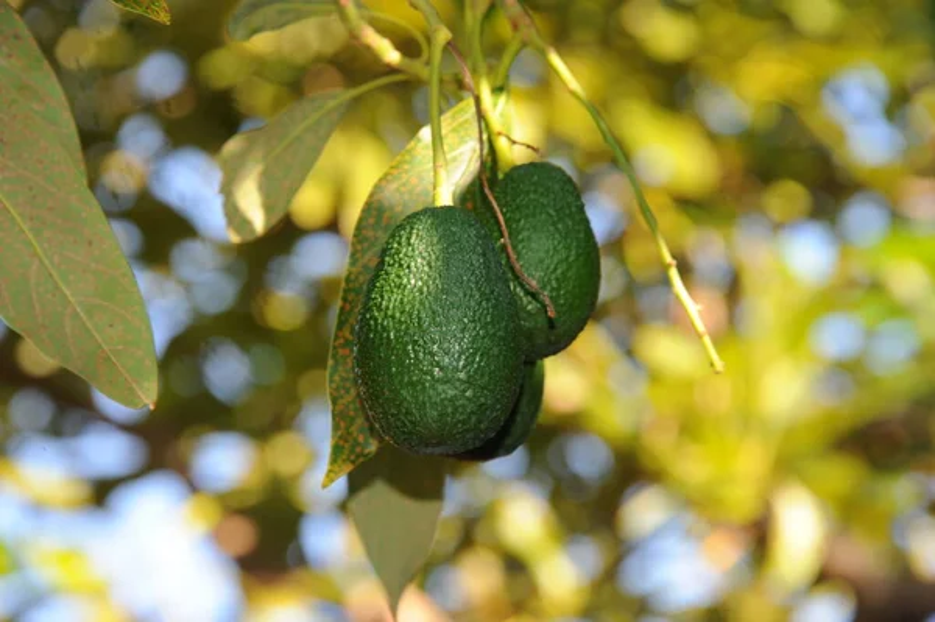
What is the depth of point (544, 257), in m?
1.142
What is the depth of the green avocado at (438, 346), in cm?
108.2
